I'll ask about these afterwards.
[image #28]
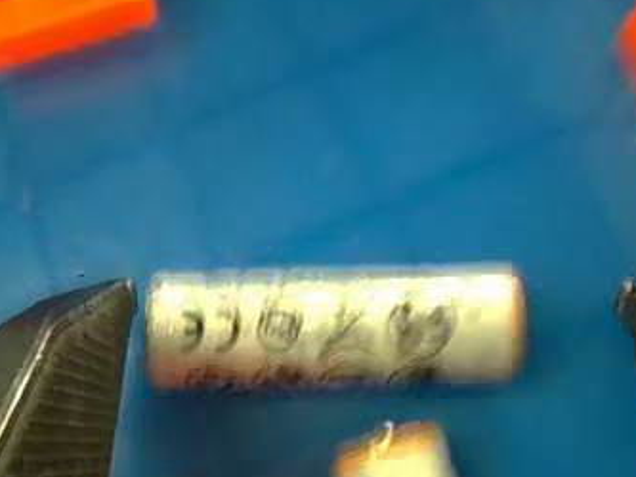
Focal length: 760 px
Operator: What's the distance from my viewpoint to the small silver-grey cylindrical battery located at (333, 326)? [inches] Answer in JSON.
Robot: {"result_in": 4.1}
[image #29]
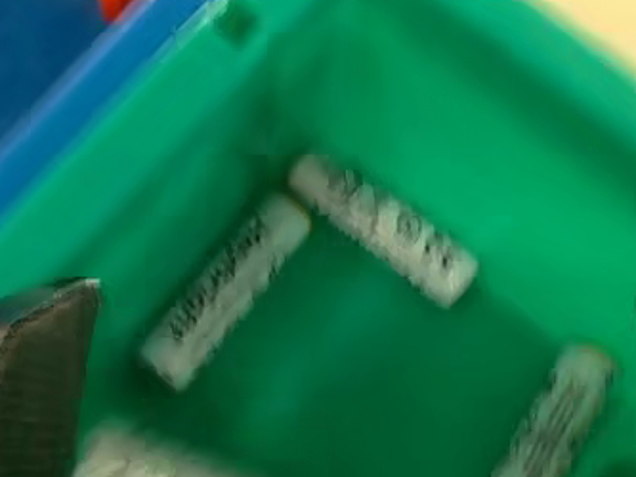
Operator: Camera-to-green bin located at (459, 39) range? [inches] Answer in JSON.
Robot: {"result_in": 4.9}
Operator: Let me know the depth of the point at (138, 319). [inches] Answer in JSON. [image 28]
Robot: {"result_in": 4.4}
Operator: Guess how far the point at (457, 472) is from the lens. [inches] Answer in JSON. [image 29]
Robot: {"result_in": 7.0}
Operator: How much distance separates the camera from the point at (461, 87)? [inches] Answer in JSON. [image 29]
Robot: {"result_in": 5.3}
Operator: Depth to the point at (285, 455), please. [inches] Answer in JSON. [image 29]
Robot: {"result_in": 6.8}
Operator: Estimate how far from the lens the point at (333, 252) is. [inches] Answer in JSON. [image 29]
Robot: {"result_in": 7.3}
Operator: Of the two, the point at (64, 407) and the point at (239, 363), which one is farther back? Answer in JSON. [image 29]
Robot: {"result": "point at (239, 363)"}
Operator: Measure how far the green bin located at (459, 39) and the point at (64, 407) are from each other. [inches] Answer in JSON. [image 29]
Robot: {"result_in": 3.3}
